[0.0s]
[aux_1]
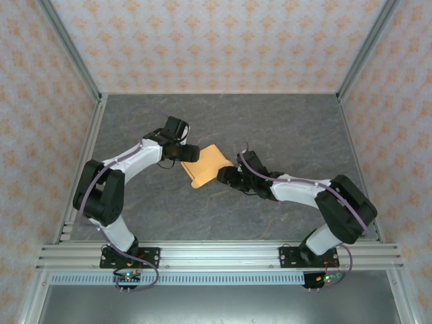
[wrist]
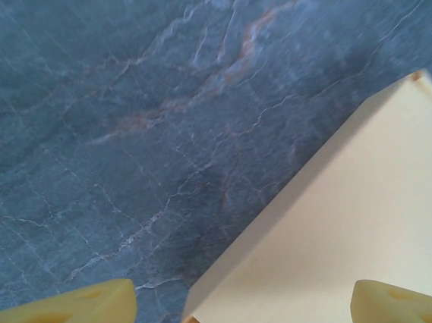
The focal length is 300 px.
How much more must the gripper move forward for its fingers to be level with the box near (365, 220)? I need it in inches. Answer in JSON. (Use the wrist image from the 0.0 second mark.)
{"value_in": 1.6}
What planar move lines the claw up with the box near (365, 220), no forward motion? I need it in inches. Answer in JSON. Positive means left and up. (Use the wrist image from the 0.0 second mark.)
{"left_in": -2.1, "up_in": 0.1}
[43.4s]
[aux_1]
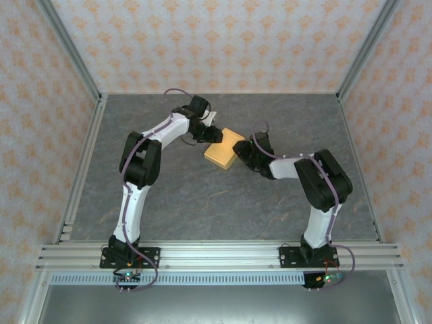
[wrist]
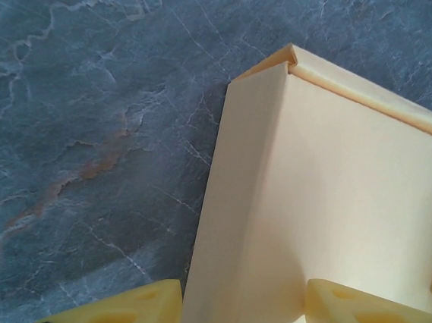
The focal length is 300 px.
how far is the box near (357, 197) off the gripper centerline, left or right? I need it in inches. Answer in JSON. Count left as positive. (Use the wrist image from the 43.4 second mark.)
{"left_in": -1.5}
